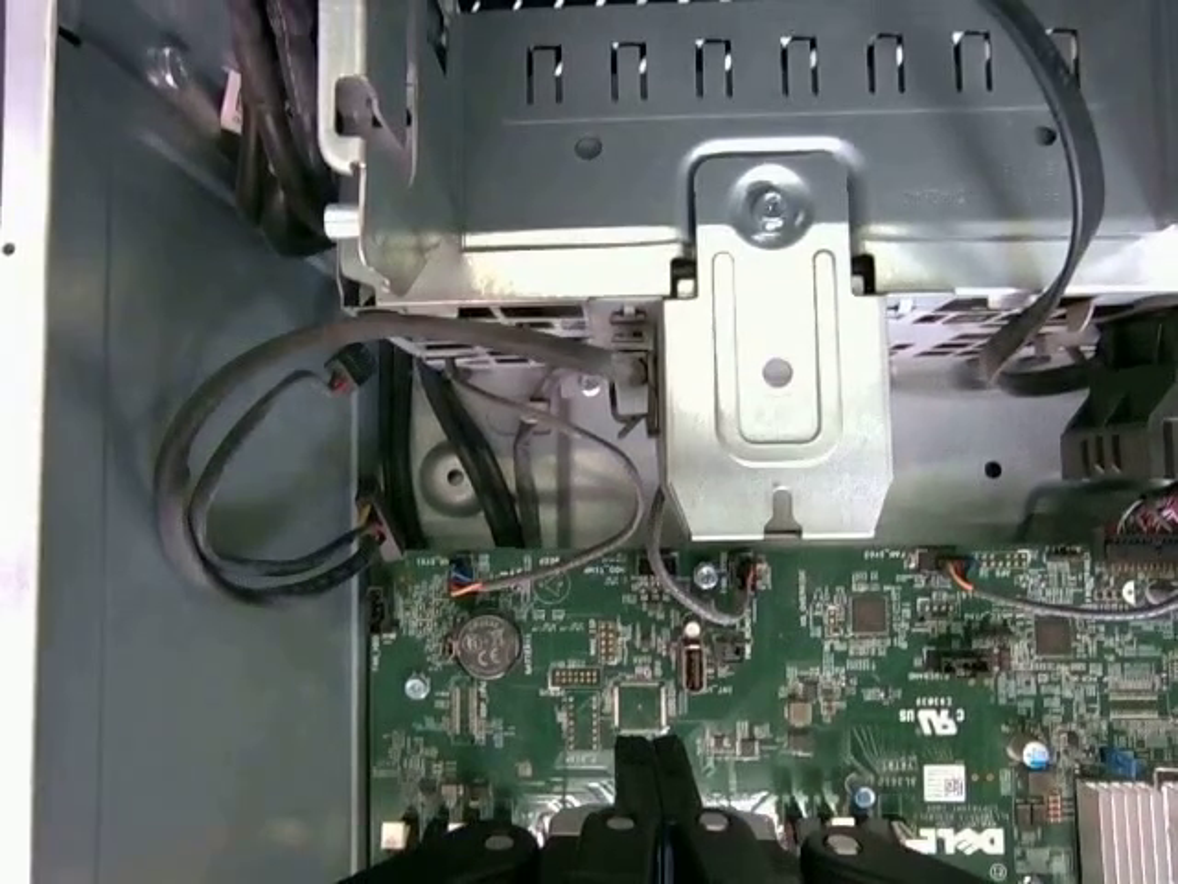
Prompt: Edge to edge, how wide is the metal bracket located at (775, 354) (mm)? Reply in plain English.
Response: About 48 mm.

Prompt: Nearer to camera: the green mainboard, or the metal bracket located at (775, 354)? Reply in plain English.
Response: Looks like the metal bracket.

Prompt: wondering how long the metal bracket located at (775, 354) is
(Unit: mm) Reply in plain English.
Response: Around 82 mm long.

